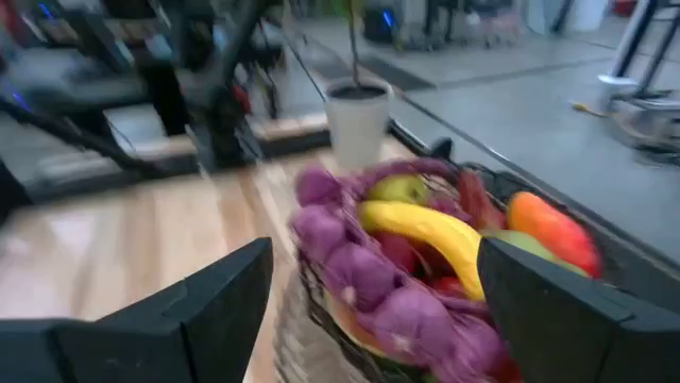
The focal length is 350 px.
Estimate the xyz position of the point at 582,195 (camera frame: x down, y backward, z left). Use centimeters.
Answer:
(1.2, -220.5, -155.3)

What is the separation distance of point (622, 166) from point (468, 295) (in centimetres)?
293.4

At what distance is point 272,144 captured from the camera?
76.6 cm

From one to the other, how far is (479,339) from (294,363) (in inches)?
8.14

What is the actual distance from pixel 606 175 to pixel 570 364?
2942 millimetres

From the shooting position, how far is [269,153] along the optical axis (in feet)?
2.401

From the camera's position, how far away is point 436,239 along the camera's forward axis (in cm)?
30.9

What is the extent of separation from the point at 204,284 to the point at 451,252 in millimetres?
260

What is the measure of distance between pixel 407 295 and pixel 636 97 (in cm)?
407.5

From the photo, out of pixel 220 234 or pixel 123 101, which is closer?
pixel 220 234

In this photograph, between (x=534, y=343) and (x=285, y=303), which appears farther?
(x=285, y=303)

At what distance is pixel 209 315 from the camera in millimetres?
66

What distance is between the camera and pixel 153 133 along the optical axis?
0.957 m

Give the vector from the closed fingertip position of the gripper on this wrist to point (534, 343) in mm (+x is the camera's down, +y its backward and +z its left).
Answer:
(16, 31, -34)

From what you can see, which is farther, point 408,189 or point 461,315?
point 408,189

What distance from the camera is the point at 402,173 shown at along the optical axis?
1.363ft

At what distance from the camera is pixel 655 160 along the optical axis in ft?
8.310

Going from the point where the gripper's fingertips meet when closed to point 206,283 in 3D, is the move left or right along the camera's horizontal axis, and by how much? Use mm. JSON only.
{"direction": "left", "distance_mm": 39}

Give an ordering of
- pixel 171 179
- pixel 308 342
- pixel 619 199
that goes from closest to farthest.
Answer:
pixel 308 342, pixel 171 179, pixel 619 199

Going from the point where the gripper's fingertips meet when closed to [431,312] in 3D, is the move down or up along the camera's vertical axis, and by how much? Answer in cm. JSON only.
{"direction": "down", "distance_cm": 6.1}

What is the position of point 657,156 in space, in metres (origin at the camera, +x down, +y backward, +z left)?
(-0.276, -2.581, -2.385)

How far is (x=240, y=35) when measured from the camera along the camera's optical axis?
24.48 inches

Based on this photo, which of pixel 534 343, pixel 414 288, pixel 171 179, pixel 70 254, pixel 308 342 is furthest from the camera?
pixel 171 179

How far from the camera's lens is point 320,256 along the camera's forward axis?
0.268 m

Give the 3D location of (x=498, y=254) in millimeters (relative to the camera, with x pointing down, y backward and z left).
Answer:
(16, -92, -42)

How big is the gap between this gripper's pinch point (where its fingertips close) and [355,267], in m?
0.142

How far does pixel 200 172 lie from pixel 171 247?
0.213m
